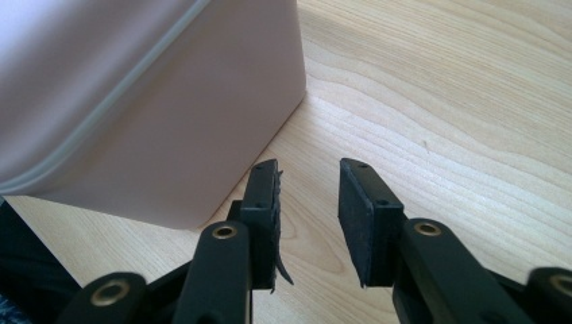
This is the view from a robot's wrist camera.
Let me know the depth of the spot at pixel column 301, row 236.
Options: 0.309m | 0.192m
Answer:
0.192m
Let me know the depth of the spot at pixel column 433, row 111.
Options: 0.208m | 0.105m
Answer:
0.208m
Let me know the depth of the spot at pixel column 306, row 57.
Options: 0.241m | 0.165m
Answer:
0.241m
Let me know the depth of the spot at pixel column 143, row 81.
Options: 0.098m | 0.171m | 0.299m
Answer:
0.098m
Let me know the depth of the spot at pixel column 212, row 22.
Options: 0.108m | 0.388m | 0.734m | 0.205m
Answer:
0.108m
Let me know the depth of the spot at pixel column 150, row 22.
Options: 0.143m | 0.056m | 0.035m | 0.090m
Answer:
0.090m
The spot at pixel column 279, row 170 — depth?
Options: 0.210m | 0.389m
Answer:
0.210m
